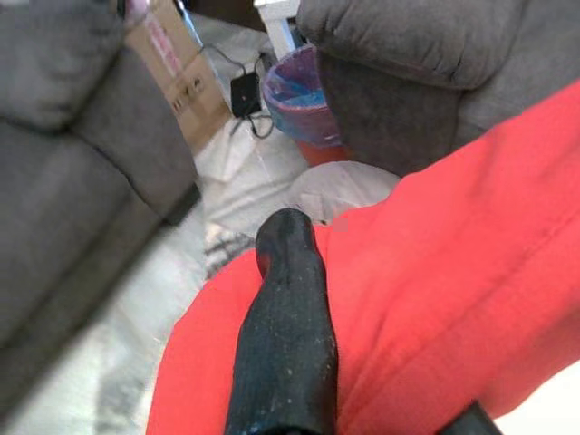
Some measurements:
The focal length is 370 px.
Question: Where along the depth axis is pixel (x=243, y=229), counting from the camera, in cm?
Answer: approx. 102.2 cm

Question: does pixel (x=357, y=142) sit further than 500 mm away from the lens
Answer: yes

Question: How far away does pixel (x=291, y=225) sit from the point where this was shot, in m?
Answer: approx. 0.088 m

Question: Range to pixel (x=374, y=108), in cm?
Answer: approx. 59.3 cm

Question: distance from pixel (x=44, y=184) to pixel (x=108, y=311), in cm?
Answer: approx. 40.9 cm

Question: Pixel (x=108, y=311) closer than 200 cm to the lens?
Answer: yes

